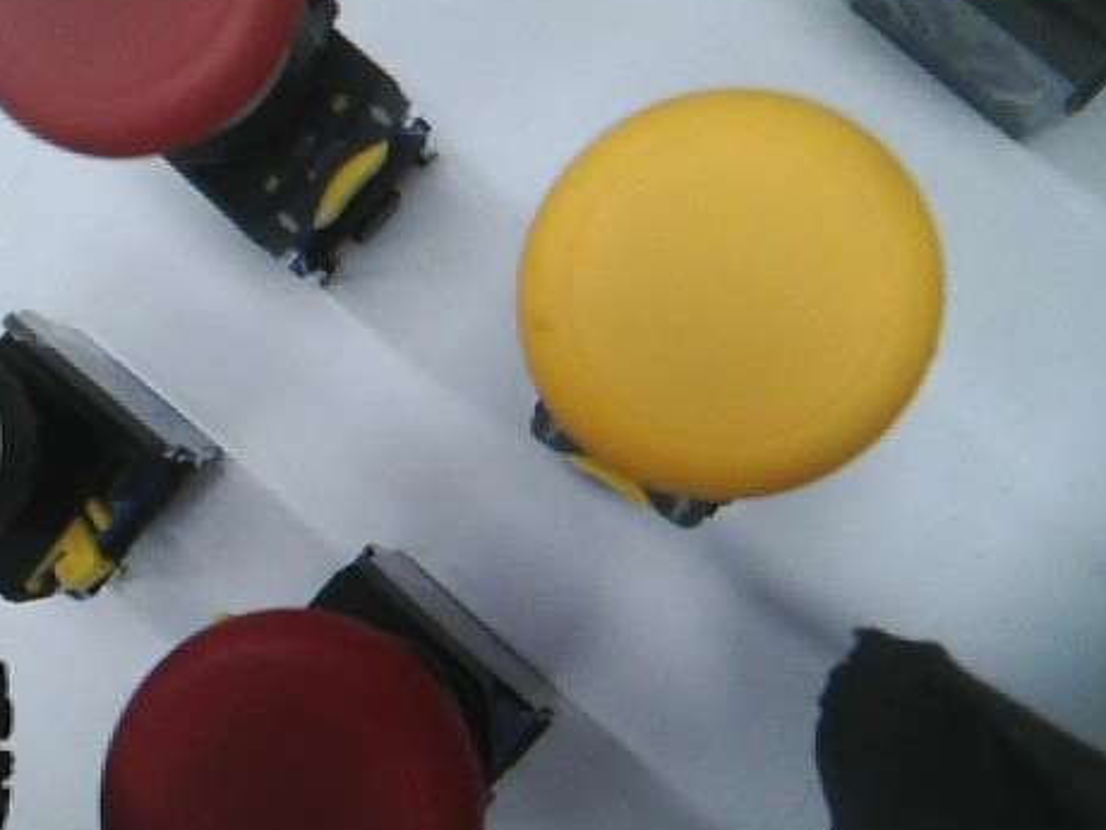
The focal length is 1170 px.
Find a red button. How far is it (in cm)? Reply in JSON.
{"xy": [293, 788], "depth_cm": 11.3}
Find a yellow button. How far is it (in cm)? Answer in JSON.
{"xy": [732, 267], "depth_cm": 10.7}
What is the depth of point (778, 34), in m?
0.181
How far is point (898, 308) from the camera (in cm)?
10.5
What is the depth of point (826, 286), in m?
0.106
